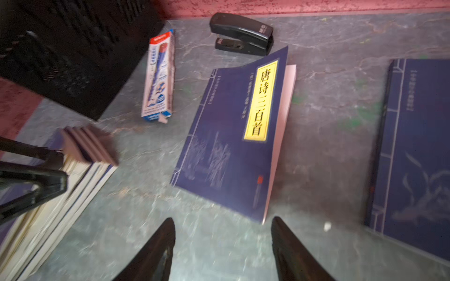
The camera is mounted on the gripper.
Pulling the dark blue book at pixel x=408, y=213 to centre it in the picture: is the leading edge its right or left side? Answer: left
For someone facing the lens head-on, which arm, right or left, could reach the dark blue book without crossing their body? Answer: left
